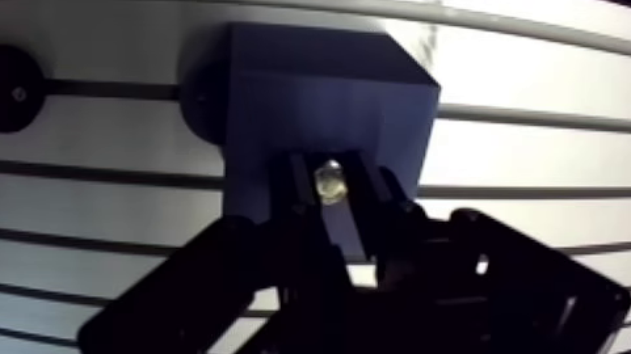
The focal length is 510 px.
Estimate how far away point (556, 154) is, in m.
0.259
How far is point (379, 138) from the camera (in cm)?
17.7
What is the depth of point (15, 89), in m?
0.229
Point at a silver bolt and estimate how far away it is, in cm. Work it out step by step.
Pixel: (335, 193)
Endpoints: (324, 164), (336, 202)
Apparent span = √((336 - 324)² + (202 - 164)²) = 40 px
Physical span ≈ 1.4 cm
Depth = focal length × physical span / apparent span = 510 × 1.4 / 40 = 17.9 cm
